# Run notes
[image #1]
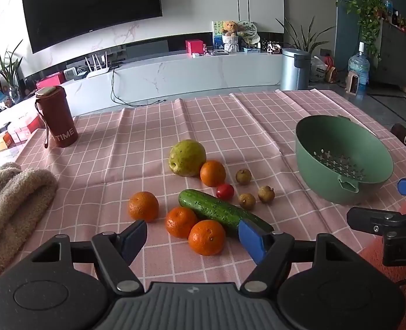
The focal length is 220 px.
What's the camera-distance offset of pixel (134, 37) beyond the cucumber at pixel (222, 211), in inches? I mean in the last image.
51.7
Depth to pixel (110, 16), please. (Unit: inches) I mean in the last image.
52.6
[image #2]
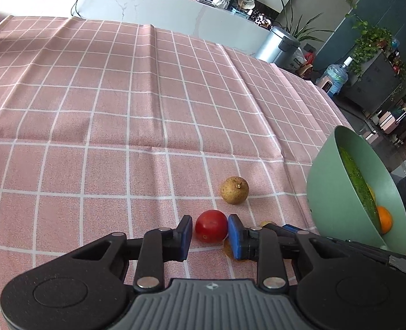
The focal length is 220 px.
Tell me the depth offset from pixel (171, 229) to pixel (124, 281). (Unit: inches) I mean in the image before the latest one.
-8.3
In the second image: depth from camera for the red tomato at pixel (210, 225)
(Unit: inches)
5.6
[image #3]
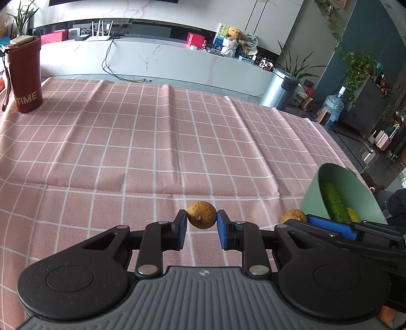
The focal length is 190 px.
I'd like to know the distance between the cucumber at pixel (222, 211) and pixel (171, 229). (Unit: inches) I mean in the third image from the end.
2.8
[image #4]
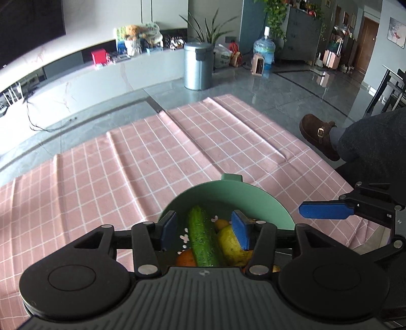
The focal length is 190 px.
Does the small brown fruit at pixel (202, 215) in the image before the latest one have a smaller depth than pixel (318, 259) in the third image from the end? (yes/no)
No.
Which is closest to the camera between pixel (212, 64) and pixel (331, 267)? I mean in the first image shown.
pixel (331, 267)
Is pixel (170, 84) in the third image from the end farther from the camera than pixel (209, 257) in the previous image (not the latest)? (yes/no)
Yes.
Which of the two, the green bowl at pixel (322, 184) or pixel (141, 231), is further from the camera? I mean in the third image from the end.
green bowl at pixel (322, 184)
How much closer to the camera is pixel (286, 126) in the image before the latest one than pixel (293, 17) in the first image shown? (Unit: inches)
47.3
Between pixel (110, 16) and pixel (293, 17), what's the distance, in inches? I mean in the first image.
68.0
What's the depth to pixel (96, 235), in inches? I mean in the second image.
5.4
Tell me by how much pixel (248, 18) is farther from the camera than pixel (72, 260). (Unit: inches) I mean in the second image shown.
55.1
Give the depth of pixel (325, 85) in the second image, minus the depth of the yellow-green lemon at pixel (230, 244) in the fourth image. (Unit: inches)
62.8
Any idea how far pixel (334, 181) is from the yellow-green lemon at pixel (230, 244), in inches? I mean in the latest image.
13.3
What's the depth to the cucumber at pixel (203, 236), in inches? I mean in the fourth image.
9.3
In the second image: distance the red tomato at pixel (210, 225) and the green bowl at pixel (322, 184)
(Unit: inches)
5.5
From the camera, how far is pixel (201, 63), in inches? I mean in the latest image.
52.8
